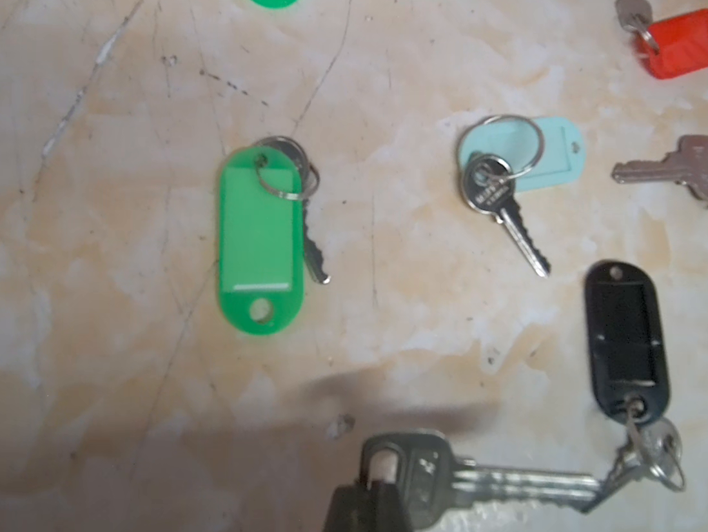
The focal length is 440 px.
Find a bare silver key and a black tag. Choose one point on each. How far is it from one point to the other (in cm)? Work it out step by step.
Bare silver key: at (488, 192), depth ≈ 14.0 cm
Black tag: at (621, 300), depth ≈ 14.1 cm
Gap in the image plane ≈ 5.5 cm
Depth gap = 14.1 − 14.0 = 0.1 cm
Distance = √(gap in the image plane² + depth gap²) = √(5.5² + 0.1²) = 5.5 cm
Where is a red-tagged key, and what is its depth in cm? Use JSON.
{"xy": [690, 36], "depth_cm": 17.3}
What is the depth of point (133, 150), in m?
0.117
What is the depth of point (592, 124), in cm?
16.0
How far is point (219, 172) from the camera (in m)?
0.122
